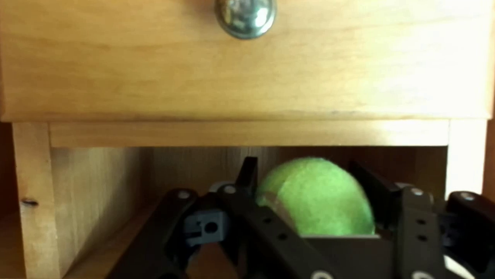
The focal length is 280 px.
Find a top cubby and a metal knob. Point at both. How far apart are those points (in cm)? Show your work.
Top cubby: at (87, 194), depth ≈ 16.8 cm
Metal knob: at (245, 18), depth ≈ 9.6 cm
Gap in the image plane ≈ 12.0 cm
Depth gap = 16.8 − 9.6 = 7.2 cm
Distance = √(gap in the image plane² + depth gap²) = √(12.0² + 7.2²) = 14.0 cm
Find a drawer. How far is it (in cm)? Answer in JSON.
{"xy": [247, 81], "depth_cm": 11.5}
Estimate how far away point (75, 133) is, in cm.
13.6
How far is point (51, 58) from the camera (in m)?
0.114
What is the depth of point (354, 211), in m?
0.131
